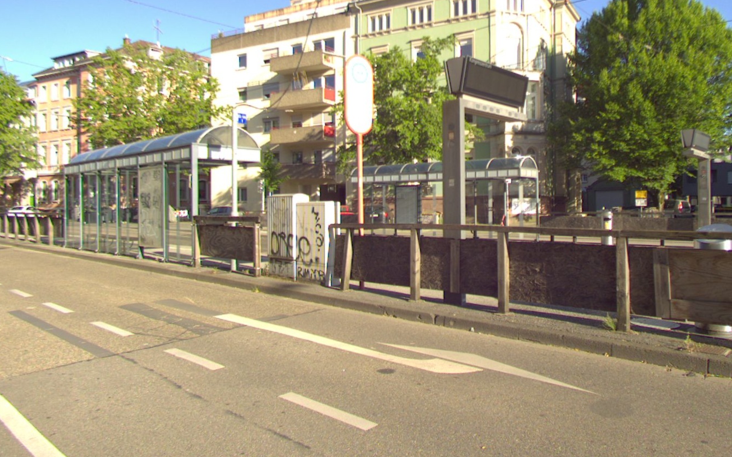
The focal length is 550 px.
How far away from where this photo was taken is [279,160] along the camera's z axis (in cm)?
4456

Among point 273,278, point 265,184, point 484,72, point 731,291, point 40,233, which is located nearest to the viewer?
point 731,291

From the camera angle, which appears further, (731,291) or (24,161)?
(24,161)

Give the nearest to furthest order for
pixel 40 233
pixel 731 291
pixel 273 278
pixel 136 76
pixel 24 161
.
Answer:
1. pixel 731 291
2. pixel 273 278
3. pixel 40 233
4. pixel 136 76
5. pixel 24 161

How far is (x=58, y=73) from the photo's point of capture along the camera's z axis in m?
60.5

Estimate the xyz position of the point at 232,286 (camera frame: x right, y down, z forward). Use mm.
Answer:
(-2263, 956, 9712)

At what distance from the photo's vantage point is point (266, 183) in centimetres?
4551

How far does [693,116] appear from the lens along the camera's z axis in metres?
29.7

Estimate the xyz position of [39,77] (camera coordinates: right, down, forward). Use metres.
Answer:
(-35.50, -16.10, 62.37)

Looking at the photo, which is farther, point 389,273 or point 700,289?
point 389,273

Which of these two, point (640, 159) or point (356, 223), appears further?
point (640, 159)

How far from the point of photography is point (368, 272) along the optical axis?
8.18 m

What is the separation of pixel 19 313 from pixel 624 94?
2918 cm

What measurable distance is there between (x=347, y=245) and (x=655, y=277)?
4542 millimetres

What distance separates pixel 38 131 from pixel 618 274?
218ft

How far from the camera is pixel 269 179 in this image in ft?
130

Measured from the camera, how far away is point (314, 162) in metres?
43.2

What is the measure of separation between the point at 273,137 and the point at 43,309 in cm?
3569

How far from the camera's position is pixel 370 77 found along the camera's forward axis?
842 centimetres

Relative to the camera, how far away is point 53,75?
61.2 meters

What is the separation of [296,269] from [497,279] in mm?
4061

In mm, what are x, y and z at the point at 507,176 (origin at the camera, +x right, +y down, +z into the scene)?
(4871, -1741, 18323)

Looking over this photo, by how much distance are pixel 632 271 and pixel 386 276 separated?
3547 millimetres
